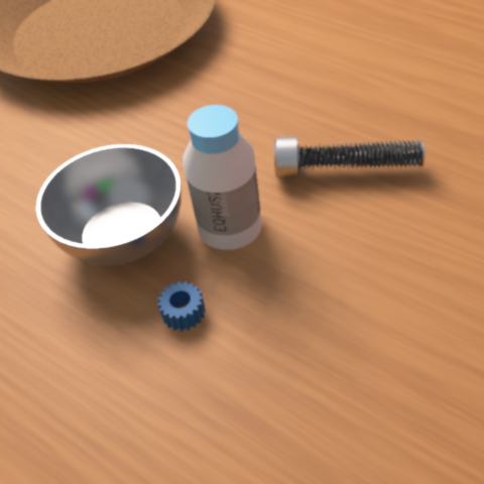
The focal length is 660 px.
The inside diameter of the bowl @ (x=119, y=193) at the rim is 8.9 centimetres.
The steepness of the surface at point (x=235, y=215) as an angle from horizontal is 90 deg.
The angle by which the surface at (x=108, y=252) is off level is 86 deg.
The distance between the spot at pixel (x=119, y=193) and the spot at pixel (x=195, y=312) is 12.3 centimetres.
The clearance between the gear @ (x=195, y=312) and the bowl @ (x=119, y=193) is 2.6 centimetres.
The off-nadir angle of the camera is 41 deg.
